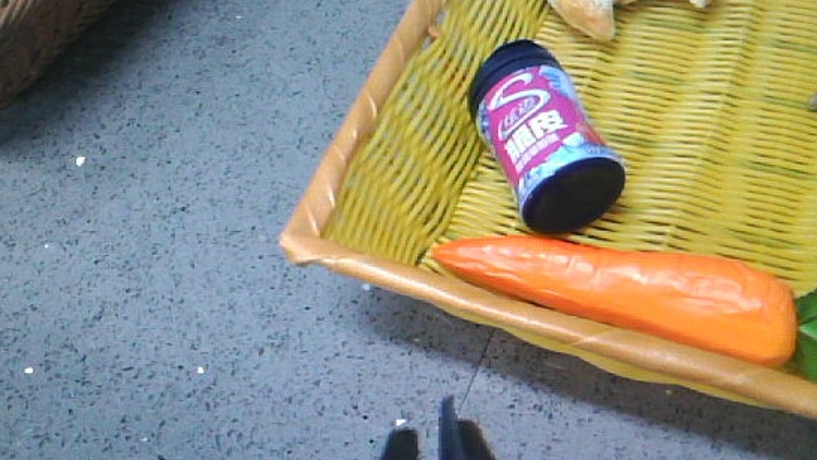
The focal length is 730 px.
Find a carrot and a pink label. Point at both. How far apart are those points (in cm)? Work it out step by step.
Carrot: at (621, 291), depth ~ 28.4 cm
Pink label: at (546, 135), depth ~ 30.9 cm
Offset across the image ~ 6.9 cm
Depth offset = 30.9 - 28.4 = 2.5 cm
Distance = sqrt(offset across the image**2 + depth offset**2) = sqrt(6.9**2 + 2.5**2) = 7.3 cm
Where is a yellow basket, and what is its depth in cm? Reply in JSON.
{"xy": [383, 105], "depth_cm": 31.4}
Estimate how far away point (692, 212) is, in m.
0.343
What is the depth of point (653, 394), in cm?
30.1
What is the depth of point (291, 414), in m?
0.301
